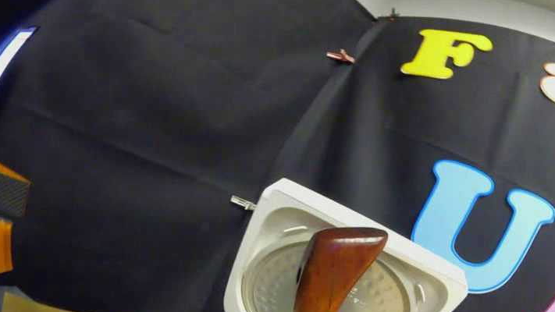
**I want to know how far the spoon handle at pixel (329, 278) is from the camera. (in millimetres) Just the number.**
88

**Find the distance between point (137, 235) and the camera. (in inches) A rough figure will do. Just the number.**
29

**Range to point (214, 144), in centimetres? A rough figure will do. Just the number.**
83

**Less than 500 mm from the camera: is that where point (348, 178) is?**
No

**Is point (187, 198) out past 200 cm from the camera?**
No

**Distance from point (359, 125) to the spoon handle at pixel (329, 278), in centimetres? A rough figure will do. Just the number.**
68

